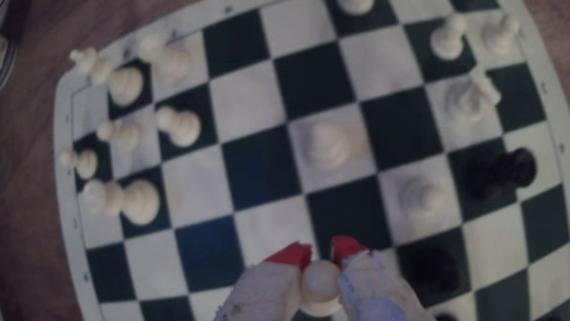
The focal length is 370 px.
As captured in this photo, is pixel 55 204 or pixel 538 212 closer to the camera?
pixel 538 212

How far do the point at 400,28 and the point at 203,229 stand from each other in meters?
0.151

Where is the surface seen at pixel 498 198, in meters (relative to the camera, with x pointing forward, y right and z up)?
(0.165, 0.104, -0.016)

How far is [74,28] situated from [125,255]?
18.4 centimetres

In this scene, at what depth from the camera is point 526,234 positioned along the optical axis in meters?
0.160

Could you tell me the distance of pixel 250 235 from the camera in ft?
0.590

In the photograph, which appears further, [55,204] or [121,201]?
[55,204]

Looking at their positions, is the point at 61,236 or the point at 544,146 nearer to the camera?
the point at 544,146

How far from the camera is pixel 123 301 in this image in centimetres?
18.5

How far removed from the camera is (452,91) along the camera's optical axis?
170mm

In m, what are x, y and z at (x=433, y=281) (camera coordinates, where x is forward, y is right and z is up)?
(0.140, 0.057, -0.048)

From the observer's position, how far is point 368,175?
176 millimetres

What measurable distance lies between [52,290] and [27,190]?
8.1 centimetres

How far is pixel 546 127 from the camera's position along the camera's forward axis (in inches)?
6.46

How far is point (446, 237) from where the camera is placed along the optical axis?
0.548 ft

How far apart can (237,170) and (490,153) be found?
13.2cm

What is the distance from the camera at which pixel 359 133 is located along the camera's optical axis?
0.178m
